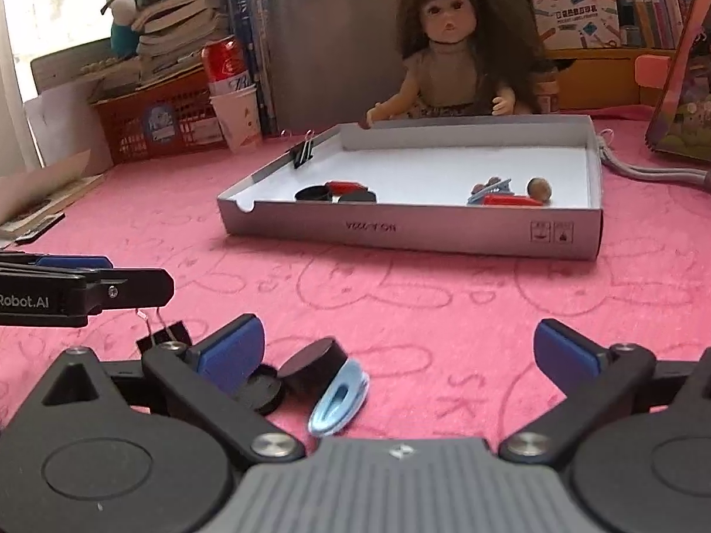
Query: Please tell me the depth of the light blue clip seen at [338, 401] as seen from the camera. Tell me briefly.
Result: Depth: 17.4 centimetres.
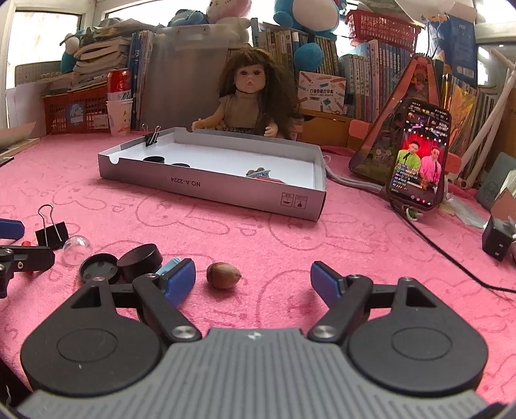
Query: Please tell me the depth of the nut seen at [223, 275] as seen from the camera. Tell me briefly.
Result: Depth: 15.1 centimetres.
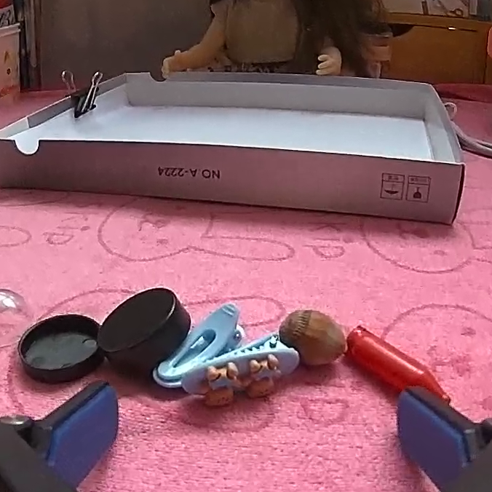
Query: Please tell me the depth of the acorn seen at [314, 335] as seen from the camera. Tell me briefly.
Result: Depth: 18.2 centimetres.
